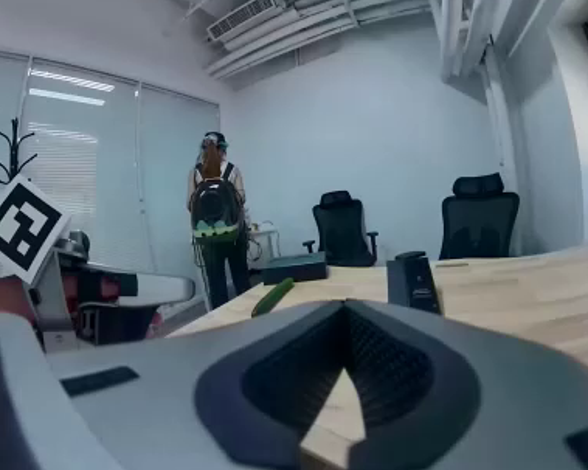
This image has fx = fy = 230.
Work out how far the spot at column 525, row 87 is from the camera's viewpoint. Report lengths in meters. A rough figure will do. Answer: 0.9
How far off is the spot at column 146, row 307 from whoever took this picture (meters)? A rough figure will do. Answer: 0.2
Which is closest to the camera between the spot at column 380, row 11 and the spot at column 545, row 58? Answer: spot at column 545, row 58
